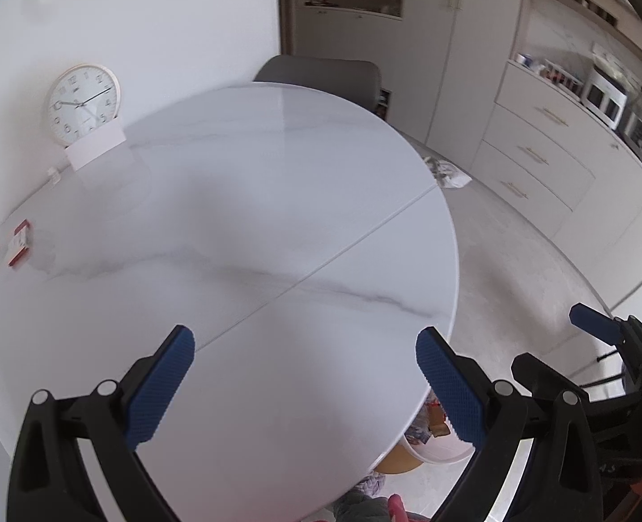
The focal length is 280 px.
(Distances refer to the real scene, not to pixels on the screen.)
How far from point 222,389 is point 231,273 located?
0.163 meters

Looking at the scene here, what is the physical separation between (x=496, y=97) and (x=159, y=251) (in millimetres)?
1862

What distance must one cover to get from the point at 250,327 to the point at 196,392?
0.109 metres

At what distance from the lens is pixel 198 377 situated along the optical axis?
0.289 m

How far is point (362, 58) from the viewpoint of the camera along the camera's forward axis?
1779 millimetres

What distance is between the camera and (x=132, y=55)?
0.489 meters

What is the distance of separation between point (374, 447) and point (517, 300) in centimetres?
138.2

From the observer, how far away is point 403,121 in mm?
1912

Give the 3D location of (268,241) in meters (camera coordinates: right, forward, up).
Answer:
(-0.079, 0.410, 0.029)

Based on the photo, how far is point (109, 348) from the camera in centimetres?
29.2

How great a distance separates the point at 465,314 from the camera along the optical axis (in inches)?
45.88

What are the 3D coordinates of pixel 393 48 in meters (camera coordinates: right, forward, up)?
(0.561, 1.516, 1.539)

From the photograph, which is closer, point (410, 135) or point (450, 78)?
point (450, 78)

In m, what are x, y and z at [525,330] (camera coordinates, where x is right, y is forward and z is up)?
(1.072, 1.109, -0.363)

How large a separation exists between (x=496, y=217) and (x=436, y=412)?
1426mm

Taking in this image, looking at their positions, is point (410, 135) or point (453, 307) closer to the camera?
point (453, 307)

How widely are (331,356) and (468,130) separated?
6.075 feet

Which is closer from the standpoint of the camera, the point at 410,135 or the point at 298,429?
the point at 298,429

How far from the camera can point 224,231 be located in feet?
1.370

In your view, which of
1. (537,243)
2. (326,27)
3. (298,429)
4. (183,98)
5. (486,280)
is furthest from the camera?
(326,27)

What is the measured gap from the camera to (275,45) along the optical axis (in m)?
0.815

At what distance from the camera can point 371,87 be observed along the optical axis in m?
0.761

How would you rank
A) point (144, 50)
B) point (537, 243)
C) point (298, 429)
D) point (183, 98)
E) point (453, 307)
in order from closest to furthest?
point (298, 429) → point (453, 307) → point (144, 50) → point (183, 98) → point (537, 243)
